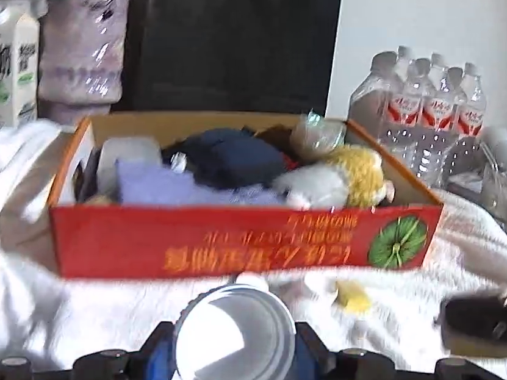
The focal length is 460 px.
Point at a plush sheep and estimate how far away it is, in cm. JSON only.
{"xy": [338, 181], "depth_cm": 39.8}
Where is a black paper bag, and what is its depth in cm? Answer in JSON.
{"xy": [241, 32], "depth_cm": 55.1}
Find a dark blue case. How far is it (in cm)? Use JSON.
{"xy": [229, 157], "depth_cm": 42.8}
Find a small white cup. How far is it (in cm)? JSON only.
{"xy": [235, 350], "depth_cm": 13.6}
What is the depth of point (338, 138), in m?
0.48
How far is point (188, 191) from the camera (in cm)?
40.1
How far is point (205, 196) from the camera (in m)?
0.40
